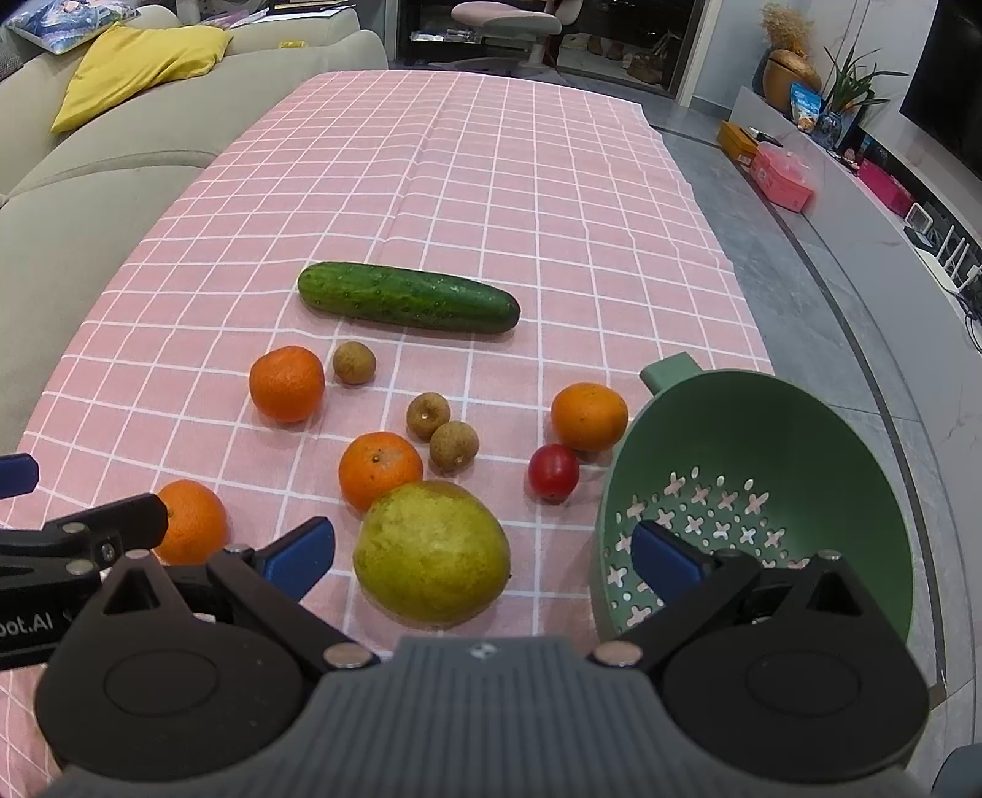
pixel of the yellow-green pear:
(431, 553)
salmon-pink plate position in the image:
can't see any salmon-pink plate
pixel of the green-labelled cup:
no green-labelled cup in this image
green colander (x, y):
(798, 430)
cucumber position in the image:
(409, 296)
